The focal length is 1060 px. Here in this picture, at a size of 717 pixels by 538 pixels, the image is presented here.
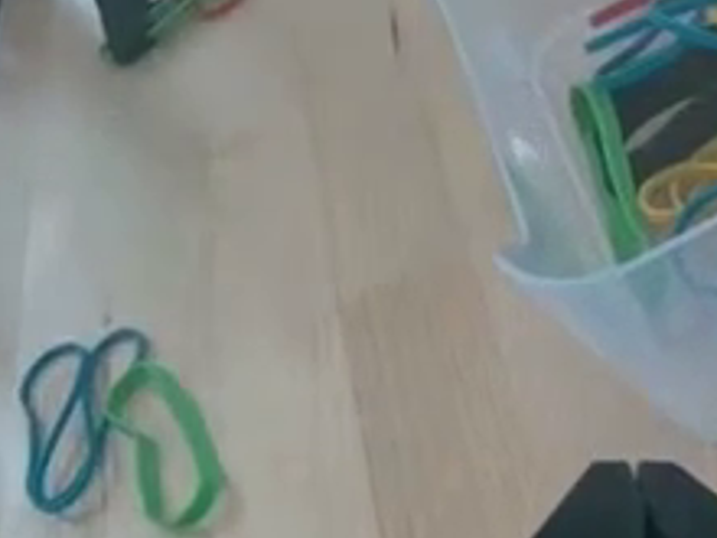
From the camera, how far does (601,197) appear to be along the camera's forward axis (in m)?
0.289

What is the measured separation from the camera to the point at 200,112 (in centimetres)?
46.2

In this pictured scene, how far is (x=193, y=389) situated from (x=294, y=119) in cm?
11.8

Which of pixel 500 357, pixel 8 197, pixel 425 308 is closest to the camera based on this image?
pixel 500 357

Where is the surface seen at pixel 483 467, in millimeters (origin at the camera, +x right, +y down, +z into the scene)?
(33, 51, 271)

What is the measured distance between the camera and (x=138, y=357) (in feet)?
1.269

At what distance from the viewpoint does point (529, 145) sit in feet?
1.093

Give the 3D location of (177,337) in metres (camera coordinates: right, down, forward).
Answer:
(-0.060, 0.024, 0.380)

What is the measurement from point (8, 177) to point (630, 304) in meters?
0.401

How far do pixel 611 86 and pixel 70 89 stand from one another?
1.070ft

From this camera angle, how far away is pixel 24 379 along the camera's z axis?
0.419 m

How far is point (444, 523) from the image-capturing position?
26.8 cm

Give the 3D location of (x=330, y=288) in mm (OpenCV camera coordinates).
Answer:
(-7, 7, 349)

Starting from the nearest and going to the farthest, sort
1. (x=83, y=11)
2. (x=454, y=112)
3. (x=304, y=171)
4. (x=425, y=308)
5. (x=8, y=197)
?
(x=425, y=308)
(x=454, y=112)
(x=304, y=171)
(x=8, y=197)
(x=83, y=11)

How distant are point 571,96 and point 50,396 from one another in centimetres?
21.7

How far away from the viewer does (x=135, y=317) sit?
402mm

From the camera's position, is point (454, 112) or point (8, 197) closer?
point (454, 112)

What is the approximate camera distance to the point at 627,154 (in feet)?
0.935

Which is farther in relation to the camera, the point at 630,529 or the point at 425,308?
the point at 425,308

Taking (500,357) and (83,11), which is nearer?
(500,357)

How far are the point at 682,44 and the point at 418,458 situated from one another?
0.135 metres

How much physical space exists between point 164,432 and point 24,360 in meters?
0.098

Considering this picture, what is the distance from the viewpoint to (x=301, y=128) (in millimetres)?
413
